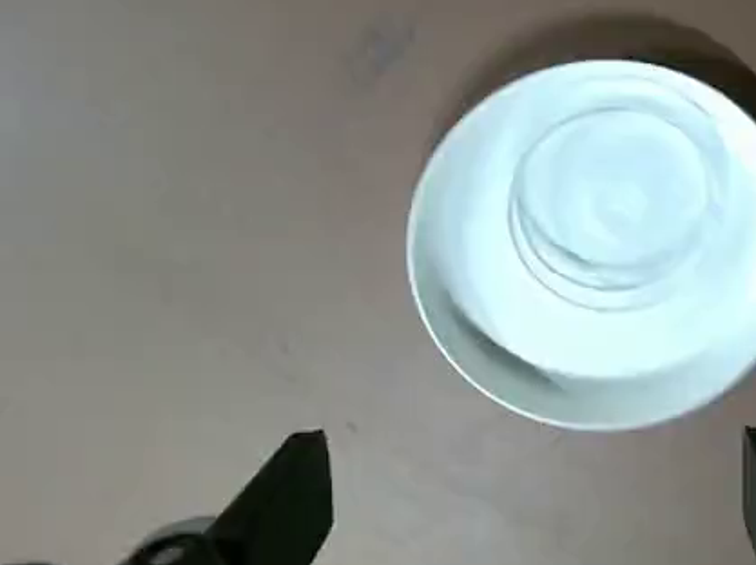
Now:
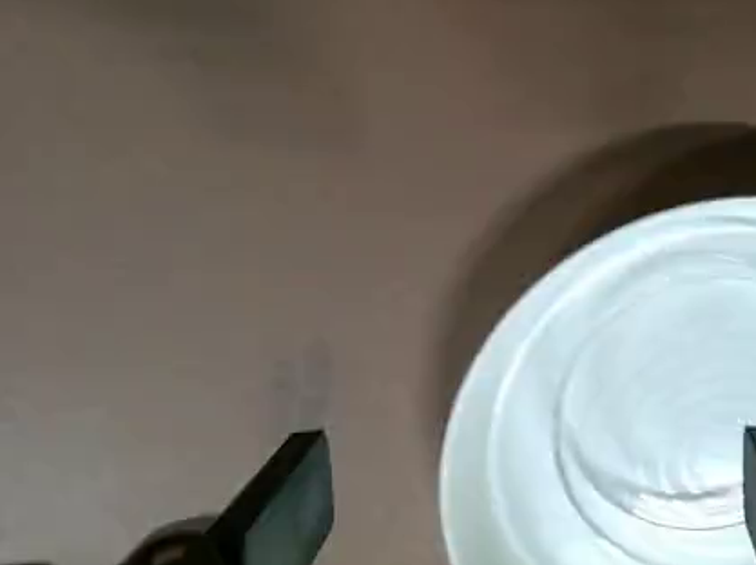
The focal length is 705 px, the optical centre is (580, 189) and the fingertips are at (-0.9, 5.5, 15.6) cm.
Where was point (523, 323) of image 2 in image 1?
[533, 85]
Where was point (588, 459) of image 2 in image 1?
[527, 201]
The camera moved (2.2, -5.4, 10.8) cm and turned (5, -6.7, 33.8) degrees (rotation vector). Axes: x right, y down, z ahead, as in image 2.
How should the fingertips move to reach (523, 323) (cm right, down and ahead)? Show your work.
Match in image 1: (533, 85)
Lens distortion: small
With the camera's turn undone = (533, 85) rotated by (-5, 6.7, -33.8) degrees = (579, 164)
Shift in y = 164 - 323 = -159 px
Pixels from centre = 164 - 189 = -25 px
Depth = (focal length * move down - pixels from centre * move ahead) / shift = (705 * (-5.4) - (-25) * 10.8) / (-159) = (-3807 - (-270)) / (-159) = -3537 / (-159) = 22.2 cm
Right of the camera = (x - centre x) * depth / focal length = (523 - 580) * 22.2 / 705 = -1.8 cm
Down from the camera = (y - centre y) * depth / focal length = (323 - 189) * 22.2 / 705 = 4.2 cm
Offset = (right, down, depth) - fingertips = (-1.8, 4.2, 22.2) - (-0.9, 5.5, 15.6) = (-0.9, -1.3, 6.6) cm
Would closing now pinch that exact spot? no
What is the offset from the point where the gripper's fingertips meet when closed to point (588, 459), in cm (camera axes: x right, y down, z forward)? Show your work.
Match in image 1: (527, 201)
Lens distortion: small
With the camera's turn undone = (527, 201) rotated by (-5, 6.7, -33.8) degrees = (638, 263)
Shift in y = 263 - 459 = -196 px
Pixels from centre = 263 - 189 = 74 px
Depth = (focal length * move down - pixels from centre * move ahead) / shift = (705 * (-5.4) - 74 * 10.8) / (-196) = (-3807 - 799.2) / (-196) = -4606.2 / (-196) = 23.5 cm
Right of the camera = (x - centre x) * depth / focal length = (588 - 580) * 23.5 / 705 = 0.3 cm
Down from the camera = (y - centre y) * depth / focal length = (459 - 189) * 23.5 / 705 = 9.0 cm
Offset = (right, down, depth) - fingertips = (0.3, 9.0, 23.5) - (-0.9, 5.5, 15.6) = (1.2, 3.5, 7.9) cm
Would closing now pinch that exact spot? no
